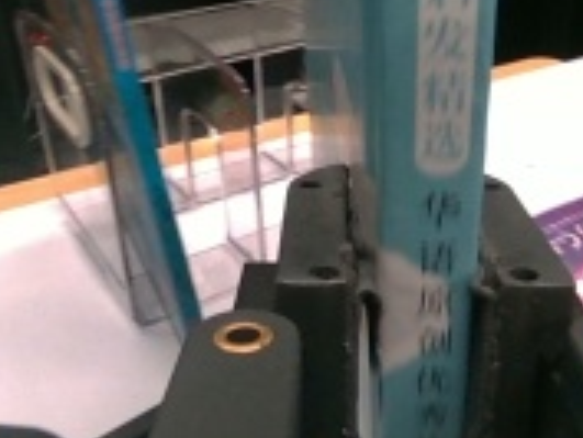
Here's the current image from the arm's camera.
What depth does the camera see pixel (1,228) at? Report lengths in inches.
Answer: Roughly 19 in.
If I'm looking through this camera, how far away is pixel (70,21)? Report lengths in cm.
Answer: Roughly 31 cm.
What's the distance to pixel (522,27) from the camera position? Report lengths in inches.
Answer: Roughly 68 in.
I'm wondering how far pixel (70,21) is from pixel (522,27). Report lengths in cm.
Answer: Roughly 160 cm.
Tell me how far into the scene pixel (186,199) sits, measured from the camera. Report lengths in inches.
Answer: Roughly 20 in.
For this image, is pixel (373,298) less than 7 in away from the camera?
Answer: Yes.
